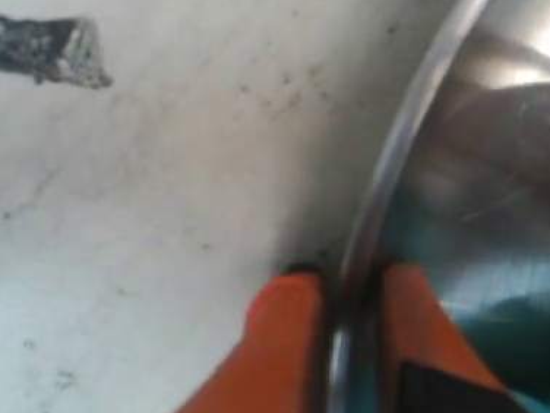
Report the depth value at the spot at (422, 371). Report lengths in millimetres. approximately 86 millimetres
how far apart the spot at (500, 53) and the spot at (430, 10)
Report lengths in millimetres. approximately 13 millimetres
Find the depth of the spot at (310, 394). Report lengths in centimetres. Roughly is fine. approximately 10 centimetres
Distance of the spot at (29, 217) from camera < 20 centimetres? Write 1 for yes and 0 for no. 1
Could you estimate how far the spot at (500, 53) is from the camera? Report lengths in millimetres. approximately 102 millimetres
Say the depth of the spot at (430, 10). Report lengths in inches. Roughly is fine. approximately 4 inches
